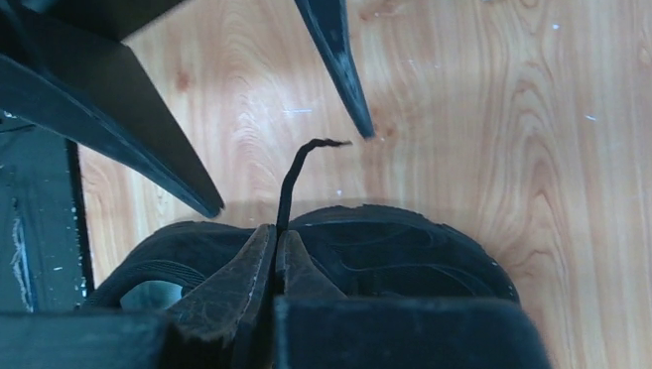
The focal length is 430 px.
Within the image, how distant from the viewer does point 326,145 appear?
1.076 ft

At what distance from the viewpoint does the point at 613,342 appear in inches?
11.46

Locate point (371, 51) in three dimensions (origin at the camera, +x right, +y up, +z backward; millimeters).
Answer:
(33, 99, -319)

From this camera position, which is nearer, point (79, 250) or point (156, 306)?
point (156, 306)

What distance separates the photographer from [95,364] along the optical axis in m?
0.030

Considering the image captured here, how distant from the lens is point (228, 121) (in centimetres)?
34.4

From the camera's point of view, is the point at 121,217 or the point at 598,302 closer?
the point at 598,302

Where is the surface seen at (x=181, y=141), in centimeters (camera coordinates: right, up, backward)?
(-5.7, 1.7, -16.5)

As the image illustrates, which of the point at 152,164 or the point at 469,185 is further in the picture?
the point at 469,185

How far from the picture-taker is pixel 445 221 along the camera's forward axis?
311 millimetres

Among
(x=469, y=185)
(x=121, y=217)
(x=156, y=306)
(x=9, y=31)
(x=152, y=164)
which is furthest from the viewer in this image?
(x=121, y=217)

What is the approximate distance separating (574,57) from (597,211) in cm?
10.3

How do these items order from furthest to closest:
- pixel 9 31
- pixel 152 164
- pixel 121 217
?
pixel 121 217 → pixel 152 164 → pixel 9 31

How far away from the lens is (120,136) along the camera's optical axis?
0.129 m

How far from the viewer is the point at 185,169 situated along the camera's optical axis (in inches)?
6.11

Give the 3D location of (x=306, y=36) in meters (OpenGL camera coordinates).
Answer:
(-0.016, 0.115, -0.329)

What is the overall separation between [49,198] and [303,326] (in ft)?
1.428

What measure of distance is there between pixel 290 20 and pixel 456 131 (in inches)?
6.00

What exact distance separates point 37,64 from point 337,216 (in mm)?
214

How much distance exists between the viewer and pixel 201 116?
34.9 cm

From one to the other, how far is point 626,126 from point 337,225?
7.73 inches

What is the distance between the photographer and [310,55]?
329 mm

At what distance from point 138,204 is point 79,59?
0.260 meters
